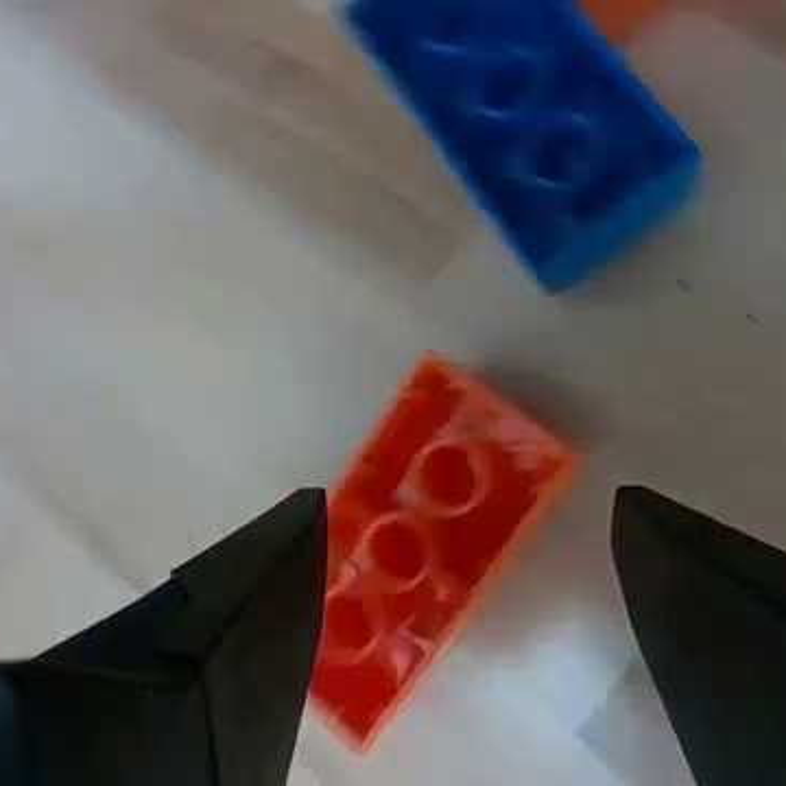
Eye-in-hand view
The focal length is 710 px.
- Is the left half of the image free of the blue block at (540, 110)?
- Yes.
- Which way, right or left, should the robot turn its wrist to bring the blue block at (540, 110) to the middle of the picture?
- Right.
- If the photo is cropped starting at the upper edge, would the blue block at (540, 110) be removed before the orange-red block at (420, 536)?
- Yes.
